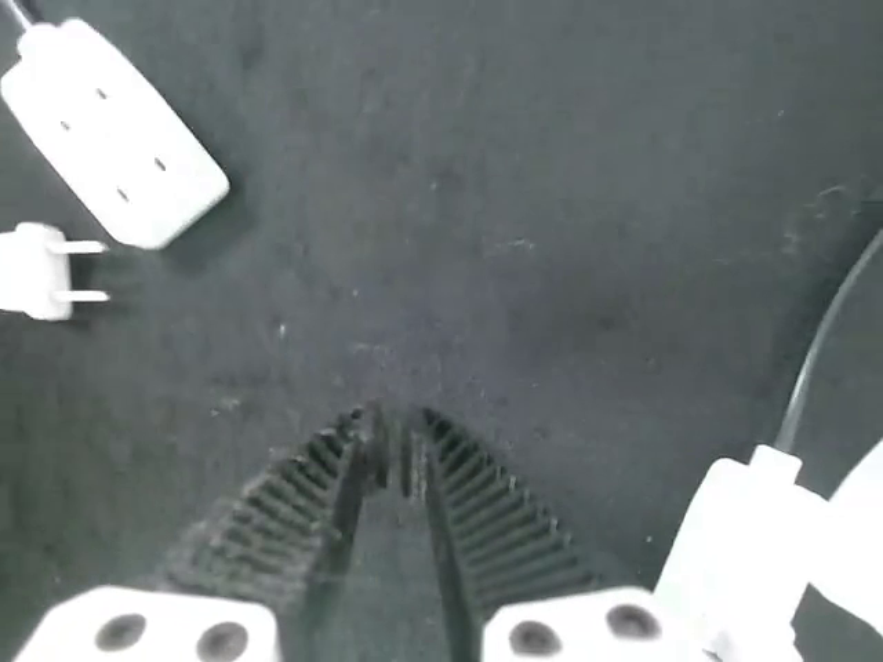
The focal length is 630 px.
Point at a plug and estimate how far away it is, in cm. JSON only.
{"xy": [35, 272], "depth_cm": 16.4}
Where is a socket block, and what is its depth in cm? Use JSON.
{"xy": [116, 130], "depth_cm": 15.6}
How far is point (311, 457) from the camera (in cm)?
11.0
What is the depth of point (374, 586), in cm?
18.5
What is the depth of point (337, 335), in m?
0.175
